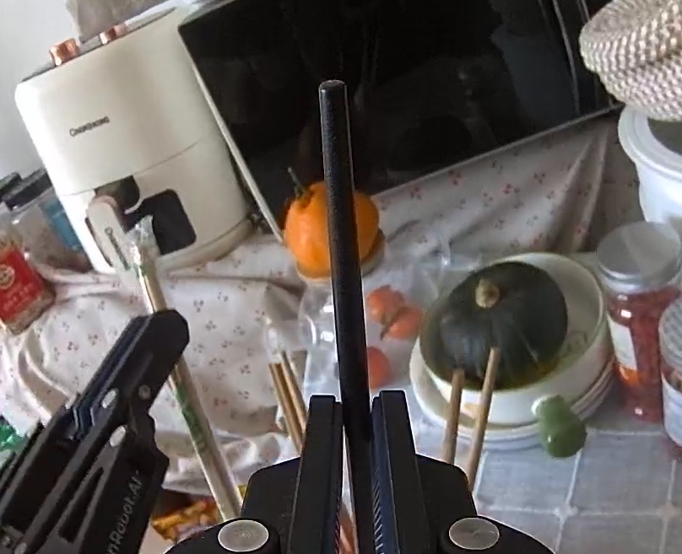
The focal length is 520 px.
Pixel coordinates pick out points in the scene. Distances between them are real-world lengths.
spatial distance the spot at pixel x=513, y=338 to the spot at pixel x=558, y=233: 29.9 cm
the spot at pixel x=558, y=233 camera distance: 68.3 cm
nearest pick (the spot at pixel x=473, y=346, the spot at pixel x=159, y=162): the spot at pixel x=473, y=346
